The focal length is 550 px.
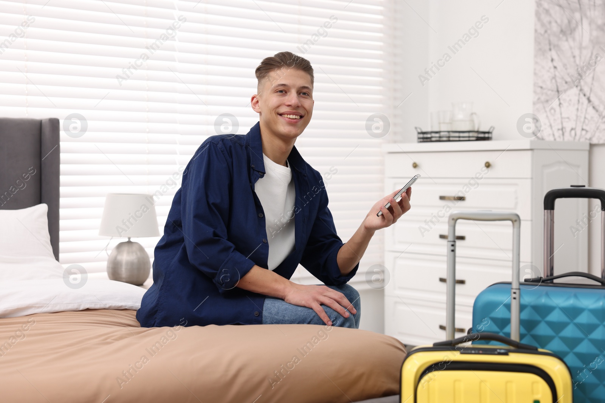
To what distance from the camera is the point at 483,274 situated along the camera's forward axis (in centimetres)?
288

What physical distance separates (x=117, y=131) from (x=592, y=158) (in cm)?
257

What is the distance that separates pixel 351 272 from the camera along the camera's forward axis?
1759 millimetres

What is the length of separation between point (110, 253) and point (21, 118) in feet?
2.55

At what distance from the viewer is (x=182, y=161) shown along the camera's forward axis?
318 cm

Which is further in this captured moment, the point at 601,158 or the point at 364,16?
the point at 364,16

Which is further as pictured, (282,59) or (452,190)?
(452,190)

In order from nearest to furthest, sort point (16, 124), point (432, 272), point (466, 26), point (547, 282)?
point (547, 282)
point (16, 124)
point (432, 272)
point (466, 26)

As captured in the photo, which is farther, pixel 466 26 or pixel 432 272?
pixel 466 26

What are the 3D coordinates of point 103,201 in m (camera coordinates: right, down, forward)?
(-1.08, 0.00, 2.97)

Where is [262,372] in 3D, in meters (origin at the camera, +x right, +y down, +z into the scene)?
(-0.09, 0.37, 1.18)

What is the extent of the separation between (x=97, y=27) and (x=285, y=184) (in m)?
1.81

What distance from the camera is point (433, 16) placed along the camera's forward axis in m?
3.91

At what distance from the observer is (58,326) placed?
152cm

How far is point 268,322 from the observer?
1483 millimetres

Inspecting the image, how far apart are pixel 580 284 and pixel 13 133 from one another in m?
2.45

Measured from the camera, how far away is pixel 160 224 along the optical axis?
3.15 metres

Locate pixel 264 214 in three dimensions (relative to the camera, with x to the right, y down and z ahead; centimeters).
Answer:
(-12, 4, 166)

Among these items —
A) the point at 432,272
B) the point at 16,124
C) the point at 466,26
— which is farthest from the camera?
the point at 466,26

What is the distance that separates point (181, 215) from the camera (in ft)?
5.36

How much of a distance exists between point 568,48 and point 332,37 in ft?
4.74

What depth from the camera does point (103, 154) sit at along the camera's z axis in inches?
117

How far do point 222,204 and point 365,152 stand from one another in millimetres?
2366
